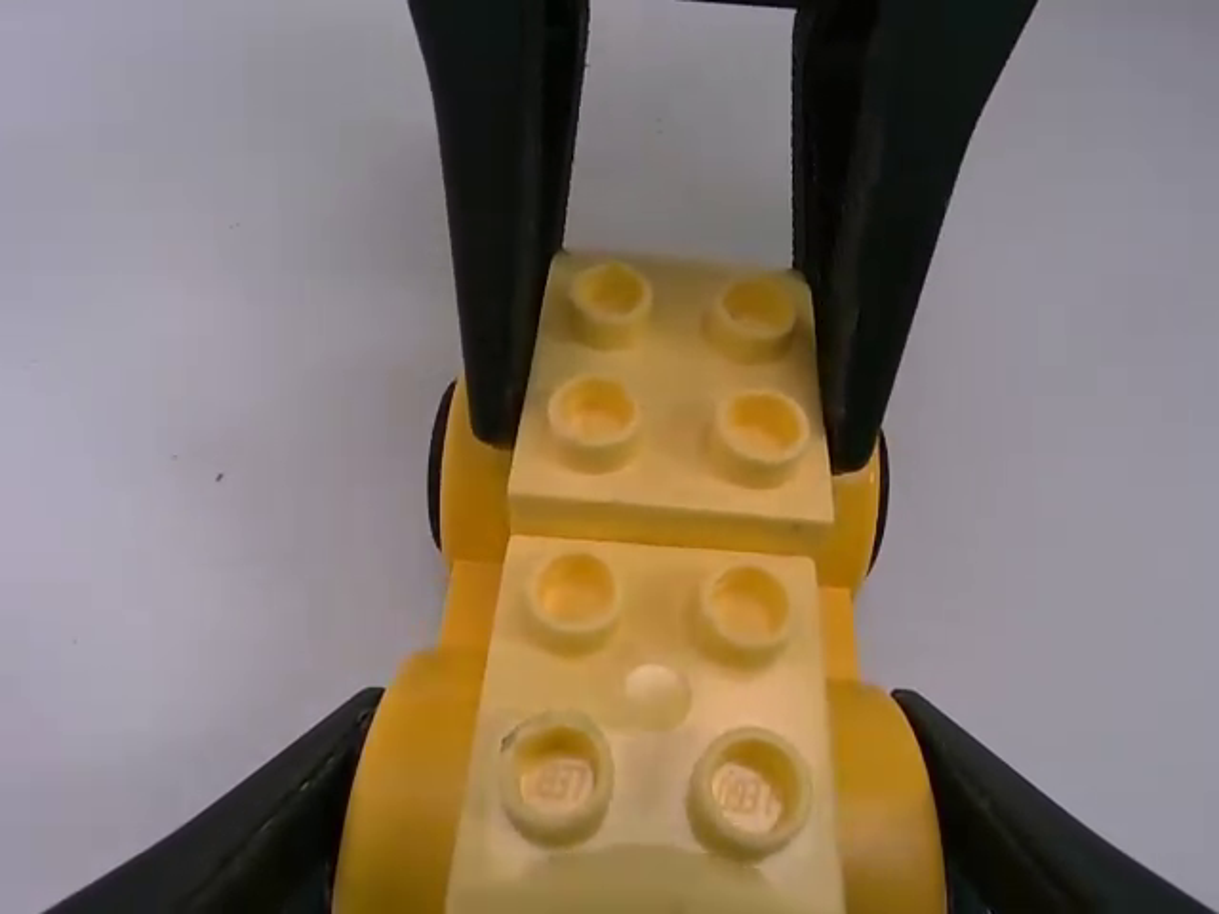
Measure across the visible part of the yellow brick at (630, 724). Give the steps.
Real span ≈ 3.1 cm
Opposite edges: (477, 724), (827, 724)
Span in the image = 827 − 477 = 350 px
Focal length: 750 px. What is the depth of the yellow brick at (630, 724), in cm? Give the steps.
Depth = focal length × real span ÷ span in the image = 750 × 3.1 ÷ 350 = 6.6 cm
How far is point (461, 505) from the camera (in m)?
0.094
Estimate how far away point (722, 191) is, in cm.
17.7
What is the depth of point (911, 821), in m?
0.065
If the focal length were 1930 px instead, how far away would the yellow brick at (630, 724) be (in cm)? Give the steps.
Depth = focal length × real span ÷ span in the image = 1930 × 3.1 ÷ 350 = 17.1 cm
